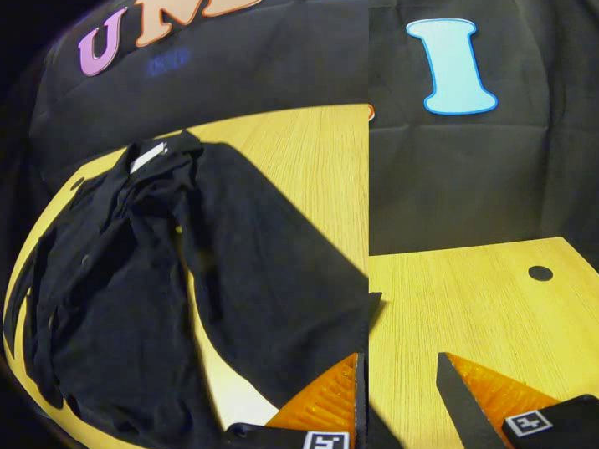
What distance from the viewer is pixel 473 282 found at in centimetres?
42.2

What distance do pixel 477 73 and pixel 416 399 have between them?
71.6 cm

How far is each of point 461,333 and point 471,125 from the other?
491 millimetres

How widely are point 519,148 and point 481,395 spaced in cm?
64.0

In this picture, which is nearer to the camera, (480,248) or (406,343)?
(406,343)

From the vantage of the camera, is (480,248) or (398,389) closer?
(398,389)

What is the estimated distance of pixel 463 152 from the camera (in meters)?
0.518

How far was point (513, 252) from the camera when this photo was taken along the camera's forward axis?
459mm

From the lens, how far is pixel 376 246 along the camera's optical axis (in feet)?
2.231

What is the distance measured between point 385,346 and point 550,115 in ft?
2.226

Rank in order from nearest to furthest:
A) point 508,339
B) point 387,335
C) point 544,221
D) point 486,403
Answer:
point 486,403 < point 508,339 < point 387,335 < point 544,221

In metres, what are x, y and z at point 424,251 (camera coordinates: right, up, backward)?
(0.309, -0.070, -0.631)

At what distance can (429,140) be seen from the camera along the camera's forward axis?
54.4 cm

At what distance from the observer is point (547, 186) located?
1.497ft

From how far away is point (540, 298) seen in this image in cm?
31.2

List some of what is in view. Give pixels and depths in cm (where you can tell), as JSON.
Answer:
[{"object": "garment", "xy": [125, 305]}, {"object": "sleeve", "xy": [268, 272]}, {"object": "table", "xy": [586, 355], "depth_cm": 17.0}]

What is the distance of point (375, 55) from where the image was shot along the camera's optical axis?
519 millimetres

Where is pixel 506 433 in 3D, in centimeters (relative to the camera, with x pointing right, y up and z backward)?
(5.2, -6.3, -3.6)
